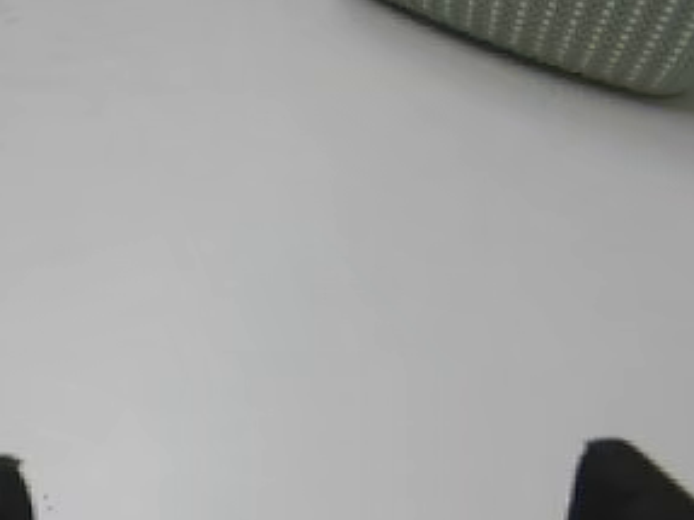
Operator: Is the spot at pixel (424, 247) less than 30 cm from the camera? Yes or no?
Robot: no
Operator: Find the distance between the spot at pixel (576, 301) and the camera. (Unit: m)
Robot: 0.432 m
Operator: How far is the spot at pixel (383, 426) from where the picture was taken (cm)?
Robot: 38.8 cm
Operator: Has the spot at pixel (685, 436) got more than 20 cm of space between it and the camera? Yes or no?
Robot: yes
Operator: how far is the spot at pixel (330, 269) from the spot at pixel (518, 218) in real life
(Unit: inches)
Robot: 3.1 in
